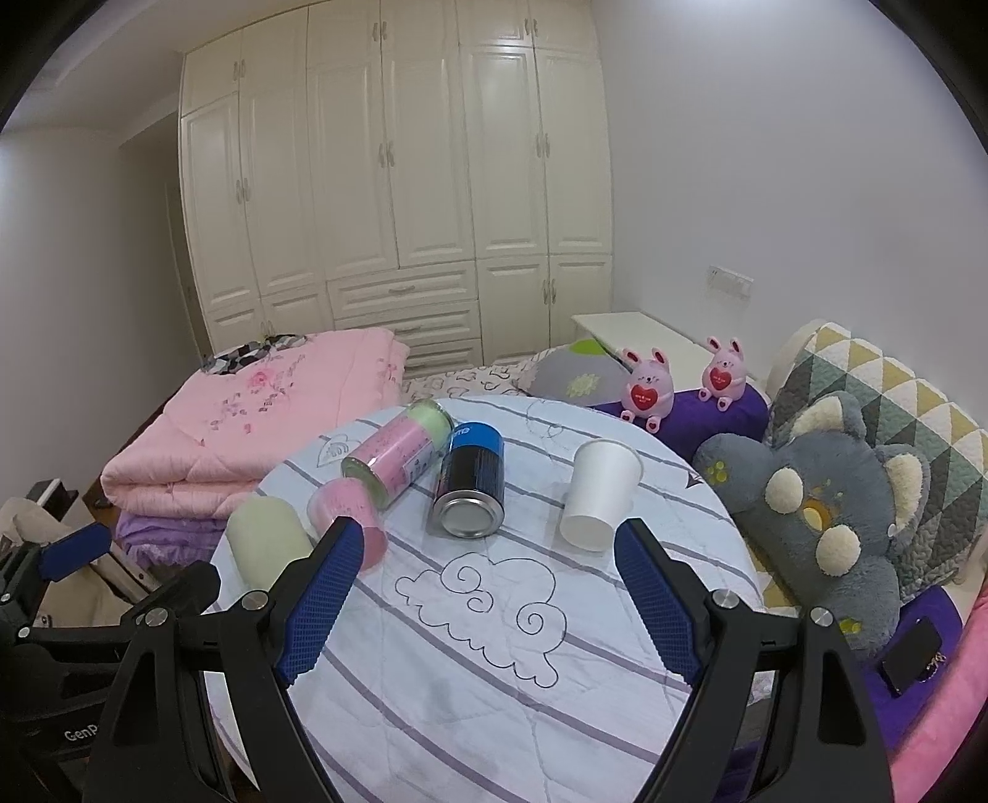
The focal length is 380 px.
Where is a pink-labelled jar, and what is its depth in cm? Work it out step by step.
Pixel: (398, 454)
Opposite edges: (380, 427), (420, 474)
Apparent span = √((420 - 380)² + (474 - 427)²) = 62 px
Real span ≈ 6.7 cm
Depth = focal length · real span / apparent span = 380 · 6.7 / 62 = 41.1 cm
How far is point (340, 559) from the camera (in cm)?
9.8
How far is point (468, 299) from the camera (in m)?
1.970
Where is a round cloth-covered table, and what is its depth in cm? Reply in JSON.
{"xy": [494, 648], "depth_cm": 24.9}
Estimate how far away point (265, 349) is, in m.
1.323
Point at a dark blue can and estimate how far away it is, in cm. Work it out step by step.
Pixel: (470, 485)
Opposite edges: (439, 473), (504, 488)
Apparent span = √((504 - 439)² + (488 - 473)²) = 67 px
Real span ≈ 6.1 cm
Depth = focal length · real span / apparent span = 380 · 6.1 / 67 = 34.6 cm
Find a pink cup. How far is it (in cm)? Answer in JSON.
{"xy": [334, 501], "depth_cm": 32.1}
